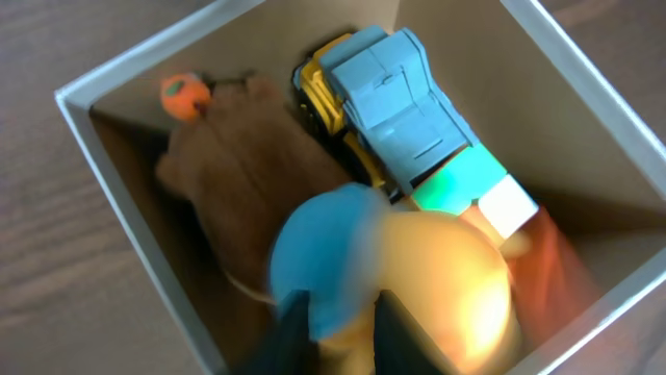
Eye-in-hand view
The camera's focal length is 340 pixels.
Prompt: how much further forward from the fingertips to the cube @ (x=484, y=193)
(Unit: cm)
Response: approximately 7.8cm

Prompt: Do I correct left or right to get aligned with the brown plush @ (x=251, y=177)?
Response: left

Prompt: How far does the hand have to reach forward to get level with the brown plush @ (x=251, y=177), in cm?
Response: approximately 5.0cm

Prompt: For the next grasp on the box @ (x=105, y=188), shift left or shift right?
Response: left

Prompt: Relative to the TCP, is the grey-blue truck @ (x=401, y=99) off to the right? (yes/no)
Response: yes

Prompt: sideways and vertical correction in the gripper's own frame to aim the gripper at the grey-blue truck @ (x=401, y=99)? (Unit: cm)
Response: 3.3cm right and 3.8cm up

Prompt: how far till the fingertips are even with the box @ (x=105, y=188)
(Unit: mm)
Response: approximately 39mm

